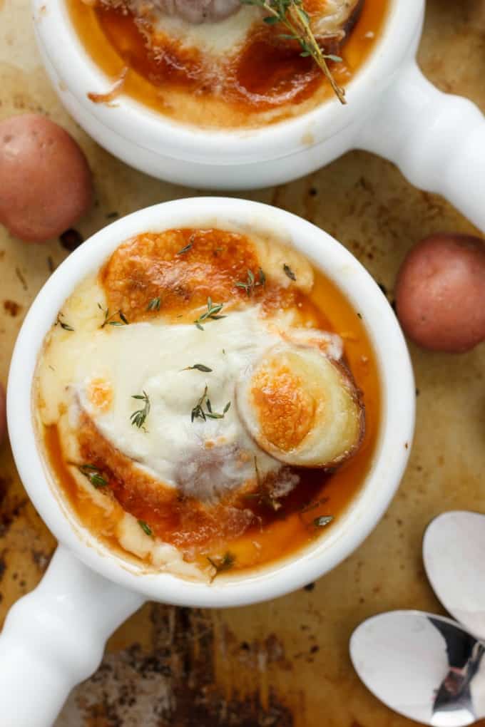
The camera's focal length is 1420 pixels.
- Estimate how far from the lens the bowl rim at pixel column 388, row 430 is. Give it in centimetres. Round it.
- roughly 42 cm
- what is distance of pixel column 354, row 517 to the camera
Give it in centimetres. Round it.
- roughly 42 cm
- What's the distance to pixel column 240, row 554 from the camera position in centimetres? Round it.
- roughly 42 cm
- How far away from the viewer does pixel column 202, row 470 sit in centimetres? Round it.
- roughly 40 cm
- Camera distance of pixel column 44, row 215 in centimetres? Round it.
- roughly 47 cm
